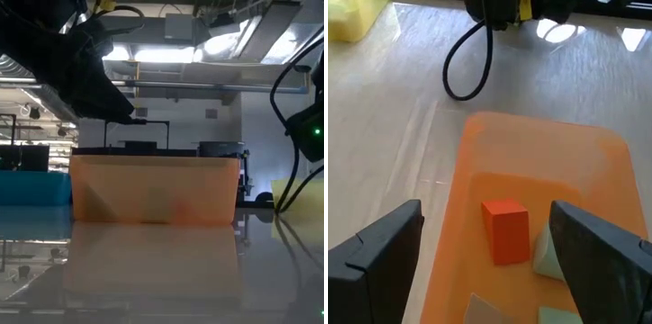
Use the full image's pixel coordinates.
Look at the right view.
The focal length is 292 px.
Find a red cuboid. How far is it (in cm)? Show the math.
Pixel: (507, 230)
Edges: (503, 200), (511, 263)
Apparent size = √((511 − 503)² + (263 − 200)²) = 64 px
True size ≈ 5.0 cm
Distance from the camera = focal length × true size / apparent size = 292 × 5.0 / 64 = 22.8 cm
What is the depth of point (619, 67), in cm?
39.8
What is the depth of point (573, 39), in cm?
43.9
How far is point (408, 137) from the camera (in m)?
0.313
